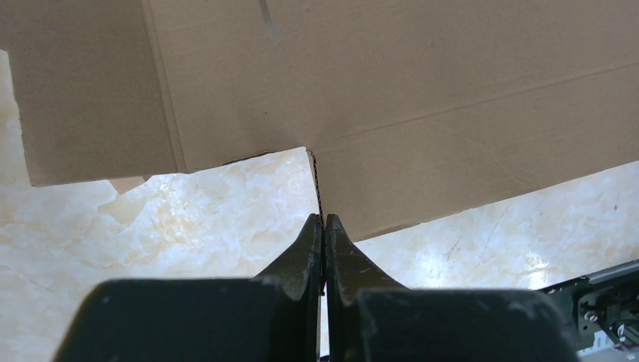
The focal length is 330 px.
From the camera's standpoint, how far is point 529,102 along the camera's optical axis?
0.611ft

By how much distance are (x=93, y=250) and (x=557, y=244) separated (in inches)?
19.30

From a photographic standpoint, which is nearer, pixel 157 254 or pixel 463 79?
pixel 463 79

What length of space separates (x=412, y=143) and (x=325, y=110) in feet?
0.172

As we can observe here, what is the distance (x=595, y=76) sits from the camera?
0.189m

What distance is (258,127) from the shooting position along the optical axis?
0.167 m

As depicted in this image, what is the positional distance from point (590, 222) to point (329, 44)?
383 millimetres

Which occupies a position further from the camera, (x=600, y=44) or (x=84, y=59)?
(x=600, y=44)

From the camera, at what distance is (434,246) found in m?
0.350

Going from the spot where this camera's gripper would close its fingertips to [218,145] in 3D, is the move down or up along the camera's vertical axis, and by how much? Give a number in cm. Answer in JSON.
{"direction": "up", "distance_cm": 3.8}

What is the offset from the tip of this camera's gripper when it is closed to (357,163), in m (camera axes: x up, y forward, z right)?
(0.029, 0.030, 0.018)

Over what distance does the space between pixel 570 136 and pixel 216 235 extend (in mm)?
288

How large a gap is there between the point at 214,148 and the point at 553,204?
36.1 cm

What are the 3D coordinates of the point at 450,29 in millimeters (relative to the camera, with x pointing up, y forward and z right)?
(81, 174, 68)

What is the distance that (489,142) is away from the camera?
7.39 inches

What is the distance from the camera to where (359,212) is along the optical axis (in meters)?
0.185

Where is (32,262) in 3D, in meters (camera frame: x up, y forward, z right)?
(-0.075, 0.295, -0.268)

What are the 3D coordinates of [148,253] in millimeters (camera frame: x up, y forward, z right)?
(-69, 308, -168)

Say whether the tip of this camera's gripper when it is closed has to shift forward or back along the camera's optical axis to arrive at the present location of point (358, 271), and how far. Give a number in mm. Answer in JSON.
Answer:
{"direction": "back", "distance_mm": 65}

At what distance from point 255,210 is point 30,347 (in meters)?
0.270

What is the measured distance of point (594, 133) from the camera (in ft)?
0.644

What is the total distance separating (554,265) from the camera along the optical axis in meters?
0.383

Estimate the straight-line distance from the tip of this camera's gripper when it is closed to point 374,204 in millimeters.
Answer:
46

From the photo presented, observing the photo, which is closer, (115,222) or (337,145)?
(337,145)

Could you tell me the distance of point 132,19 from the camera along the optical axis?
15.0 cm

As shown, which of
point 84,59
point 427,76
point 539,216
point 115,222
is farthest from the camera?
point 539,216

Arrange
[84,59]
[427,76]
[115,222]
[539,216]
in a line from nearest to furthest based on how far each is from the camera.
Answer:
[84,59]
[427,76]
[115,222]
[539,216]
